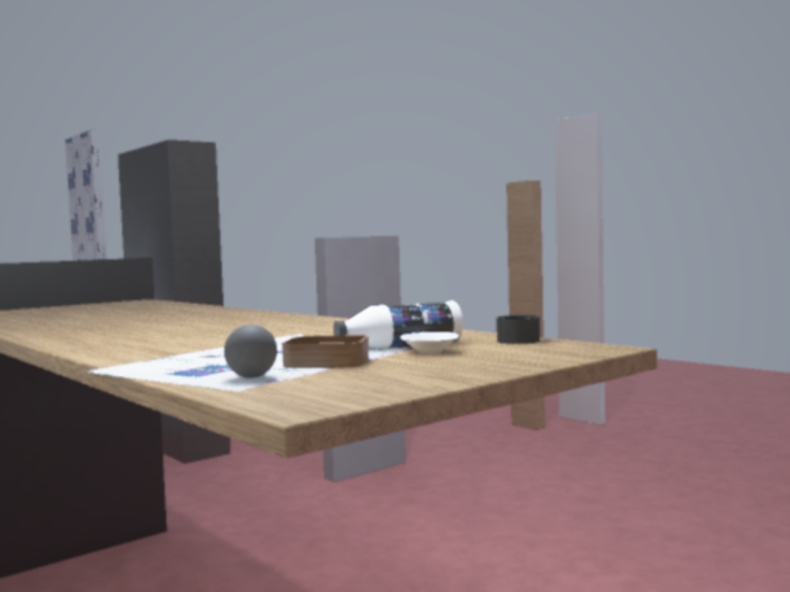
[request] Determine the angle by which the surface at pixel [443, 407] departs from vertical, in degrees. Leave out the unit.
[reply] 0
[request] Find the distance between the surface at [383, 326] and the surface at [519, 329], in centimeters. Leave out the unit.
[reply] 20.9
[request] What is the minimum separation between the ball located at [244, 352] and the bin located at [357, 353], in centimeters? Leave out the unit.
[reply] 4.1
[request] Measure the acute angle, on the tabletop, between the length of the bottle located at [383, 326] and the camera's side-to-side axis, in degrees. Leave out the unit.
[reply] 22
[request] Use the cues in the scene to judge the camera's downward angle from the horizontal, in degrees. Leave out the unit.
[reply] 4
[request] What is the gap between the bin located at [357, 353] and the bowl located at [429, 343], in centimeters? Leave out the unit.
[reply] 5.5
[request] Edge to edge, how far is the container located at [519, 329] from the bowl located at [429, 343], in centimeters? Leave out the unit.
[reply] 9.2
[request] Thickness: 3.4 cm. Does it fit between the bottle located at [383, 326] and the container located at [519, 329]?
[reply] Yep
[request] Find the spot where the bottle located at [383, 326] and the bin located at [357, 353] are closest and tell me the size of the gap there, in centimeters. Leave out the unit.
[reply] 3.7
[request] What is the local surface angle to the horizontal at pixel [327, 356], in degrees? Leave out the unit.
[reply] 90
